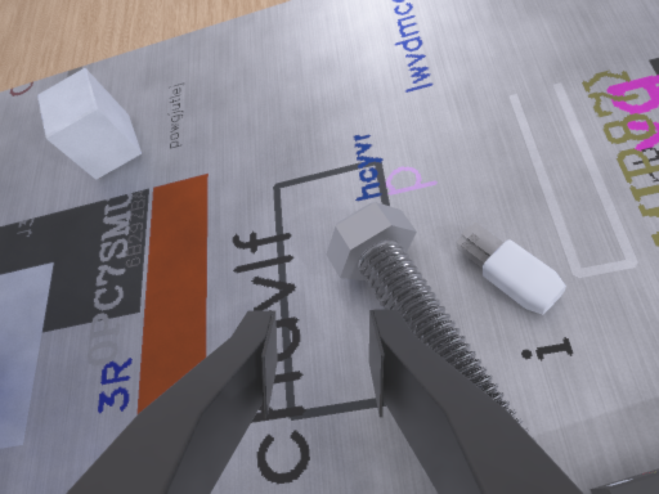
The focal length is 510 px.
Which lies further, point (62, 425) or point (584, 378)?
point (62, 425)

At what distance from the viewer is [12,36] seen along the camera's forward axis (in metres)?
1.819

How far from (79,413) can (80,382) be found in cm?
1.4

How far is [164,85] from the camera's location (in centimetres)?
30.8

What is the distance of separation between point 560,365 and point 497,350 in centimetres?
2.2

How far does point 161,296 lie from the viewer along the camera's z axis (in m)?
0.242

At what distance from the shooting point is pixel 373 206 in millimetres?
196

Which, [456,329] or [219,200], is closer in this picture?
[456,329]

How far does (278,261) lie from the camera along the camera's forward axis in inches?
9.19

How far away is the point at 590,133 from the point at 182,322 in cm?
19.9

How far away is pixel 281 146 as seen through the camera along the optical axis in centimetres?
26.3

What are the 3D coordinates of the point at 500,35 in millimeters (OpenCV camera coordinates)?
(86, -106, 257)

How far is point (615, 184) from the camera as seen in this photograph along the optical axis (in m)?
0.208

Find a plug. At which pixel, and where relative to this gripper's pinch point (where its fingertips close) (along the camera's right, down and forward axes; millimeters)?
(512, 269), offset (71, -21, 23)

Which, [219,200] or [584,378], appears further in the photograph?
[219,200]

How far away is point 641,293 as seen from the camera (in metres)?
0.187

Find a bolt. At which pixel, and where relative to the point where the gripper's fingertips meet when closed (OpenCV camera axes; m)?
[402, 286], offset (0.029, -0.015, 0.019)

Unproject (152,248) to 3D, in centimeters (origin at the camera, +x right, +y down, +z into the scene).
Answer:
(-8.9, 0.1, 25.6)

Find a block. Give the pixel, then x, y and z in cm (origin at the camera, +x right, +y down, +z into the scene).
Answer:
[88,124], at (-12.2, -6.2, 25.8)

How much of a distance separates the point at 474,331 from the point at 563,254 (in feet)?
0.154
